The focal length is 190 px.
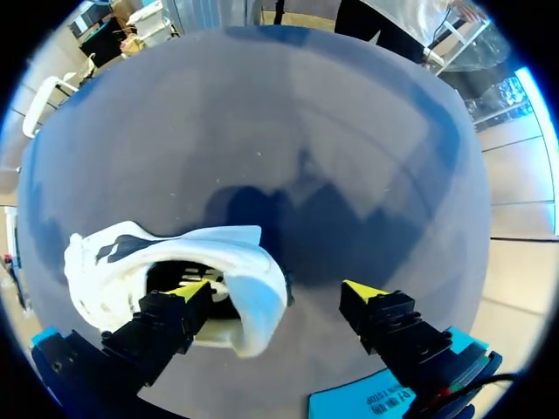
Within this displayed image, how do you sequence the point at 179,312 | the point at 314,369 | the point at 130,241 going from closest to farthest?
1. the point at 179,312
2. the point at 130,241
3. the point at 314,369

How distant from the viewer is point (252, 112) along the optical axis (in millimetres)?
192

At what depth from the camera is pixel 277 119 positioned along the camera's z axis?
0.194 metres

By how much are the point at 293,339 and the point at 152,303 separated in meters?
0.187

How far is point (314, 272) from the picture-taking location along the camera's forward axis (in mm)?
193

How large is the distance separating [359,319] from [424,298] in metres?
0.262

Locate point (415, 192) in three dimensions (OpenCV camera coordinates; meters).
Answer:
(0.200, -0.031, 0.212)

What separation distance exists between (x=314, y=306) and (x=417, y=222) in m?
0.187

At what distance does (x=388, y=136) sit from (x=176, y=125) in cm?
28.0

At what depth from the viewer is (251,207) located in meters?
0.189

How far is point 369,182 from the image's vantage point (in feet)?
0.669

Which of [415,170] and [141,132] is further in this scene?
[415,170]

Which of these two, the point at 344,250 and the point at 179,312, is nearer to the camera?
the point at 179,312

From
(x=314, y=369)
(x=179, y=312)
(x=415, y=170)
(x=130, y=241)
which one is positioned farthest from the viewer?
(x=415, y=170)

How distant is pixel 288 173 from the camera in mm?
194

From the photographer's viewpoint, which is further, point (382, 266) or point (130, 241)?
point (382, 266)

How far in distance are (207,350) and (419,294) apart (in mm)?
323

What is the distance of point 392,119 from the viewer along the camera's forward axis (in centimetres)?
21.3

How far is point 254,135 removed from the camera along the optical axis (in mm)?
191

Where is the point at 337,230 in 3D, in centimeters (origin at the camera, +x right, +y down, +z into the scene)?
(6.7, 1.9, 19.7)

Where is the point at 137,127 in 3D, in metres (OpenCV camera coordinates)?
(-0.189, -0.117, 0.175)

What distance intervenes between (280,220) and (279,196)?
0.025 meters

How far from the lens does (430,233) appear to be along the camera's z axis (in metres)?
0.215
